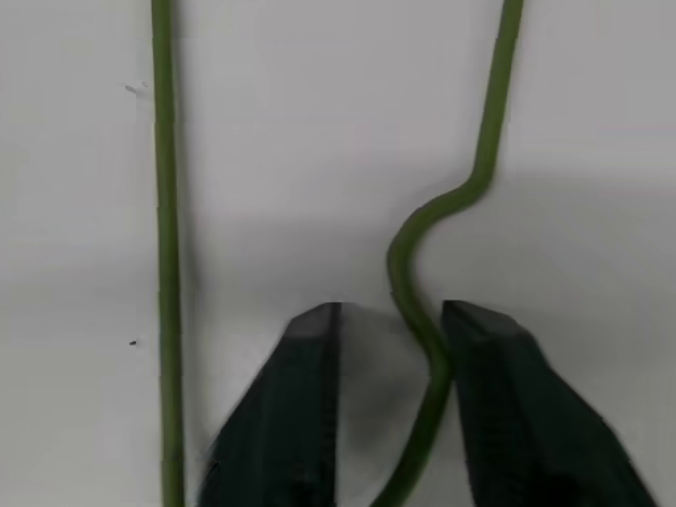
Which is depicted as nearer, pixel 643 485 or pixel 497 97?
pixel 643 485

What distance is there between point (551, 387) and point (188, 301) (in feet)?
0.224

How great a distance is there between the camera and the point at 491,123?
4.14 inches

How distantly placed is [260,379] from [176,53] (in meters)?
0.073

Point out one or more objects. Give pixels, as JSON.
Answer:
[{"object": "wire", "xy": [420, 310]}]

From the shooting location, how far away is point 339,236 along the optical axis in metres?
0.102

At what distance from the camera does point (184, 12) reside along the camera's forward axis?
0.111 m

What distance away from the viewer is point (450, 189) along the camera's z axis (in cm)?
10.4

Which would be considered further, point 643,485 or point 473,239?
point 473,239

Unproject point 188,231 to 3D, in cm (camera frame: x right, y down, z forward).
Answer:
(-3.0, -0.4, 10.5)

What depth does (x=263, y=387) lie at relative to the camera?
0.071 meters

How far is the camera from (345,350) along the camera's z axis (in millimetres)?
102

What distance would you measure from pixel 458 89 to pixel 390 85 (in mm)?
14

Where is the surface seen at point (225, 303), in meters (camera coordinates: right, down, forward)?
(-0.022, 0.010, 0.103)

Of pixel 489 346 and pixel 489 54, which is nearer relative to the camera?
pixel 489 346

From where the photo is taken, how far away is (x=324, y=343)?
8.1 cm

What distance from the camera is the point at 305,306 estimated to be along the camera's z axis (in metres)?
0.103

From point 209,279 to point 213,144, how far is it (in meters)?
0.027
